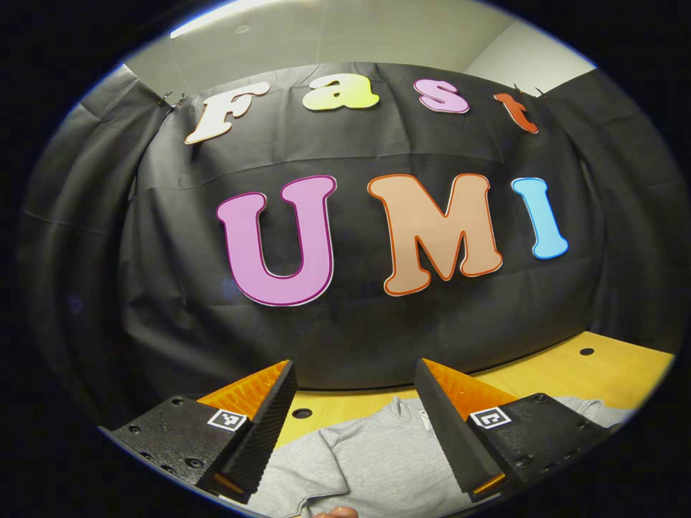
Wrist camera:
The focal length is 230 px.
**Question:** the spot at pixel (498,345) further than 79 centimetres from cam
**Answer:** No.

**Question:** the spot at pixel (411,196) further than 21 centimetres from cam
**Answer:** Yes.

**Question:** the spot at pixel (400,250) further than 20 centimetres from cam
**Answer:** Yes.

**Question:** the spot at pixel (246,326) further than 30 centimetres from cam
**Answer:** Yes.

